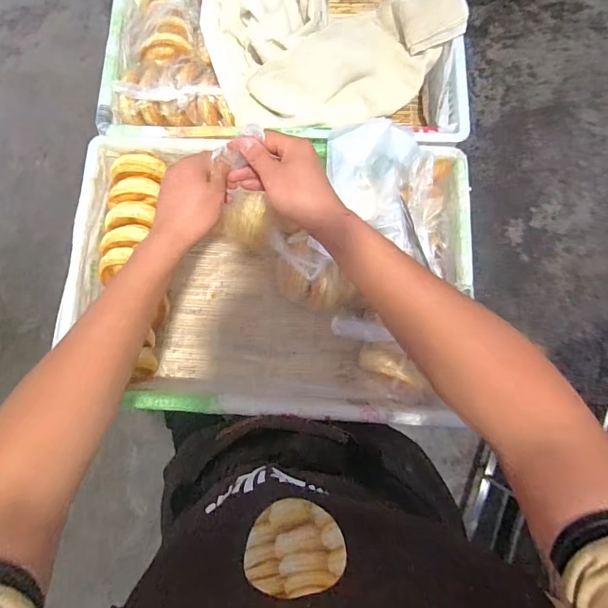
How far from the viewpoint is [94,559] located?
4.586 ft

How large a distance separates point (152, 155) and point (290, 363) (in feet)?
1.35

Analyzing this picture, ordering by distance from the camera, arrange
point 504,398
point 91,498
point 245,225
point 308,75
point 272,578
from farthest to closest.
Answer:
point 91,498 > point 308,75 > point 245,225 > point 504,398 > point 272,578

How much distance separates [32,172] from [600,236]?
222.3cm

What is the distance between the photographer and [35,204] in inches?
61.48

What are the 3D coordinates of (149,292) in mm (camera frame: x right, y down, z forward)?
(-154, -13, 396)

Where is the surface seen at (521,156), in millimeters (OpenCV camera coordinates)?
(872, -614, 1715)

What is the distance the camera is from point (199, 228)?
1.401 feet

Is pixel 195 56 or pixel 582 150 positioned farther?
pixel 582 150

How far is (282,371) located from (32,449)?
423mm

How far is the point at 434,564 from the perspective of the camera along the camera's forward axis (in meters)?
0.32

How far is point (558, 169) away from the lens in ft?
5.36

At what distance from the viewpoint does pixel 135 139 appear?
0.62 meters

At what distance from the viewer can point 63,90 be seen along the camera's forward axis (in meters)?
1.55

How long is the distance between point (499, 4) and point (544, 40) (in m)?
0.24

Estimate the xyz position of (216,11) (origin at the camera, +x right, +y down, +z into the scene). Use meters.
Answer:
(-0.145, -0.485, 0.620)

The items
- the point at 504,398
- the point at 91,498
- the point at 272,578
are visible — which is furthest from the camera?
the point at 91,498

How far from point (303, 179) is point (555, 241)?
1.50m

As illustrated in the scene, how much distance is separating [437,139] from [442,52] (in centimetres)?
17.7

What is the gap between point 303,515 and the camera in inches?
14.29

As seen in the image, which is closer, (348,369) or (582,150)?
(348,369)

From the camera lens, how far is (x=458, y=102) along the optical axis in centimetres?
65.8

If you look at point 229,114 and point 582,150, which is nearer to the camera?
point 229,114
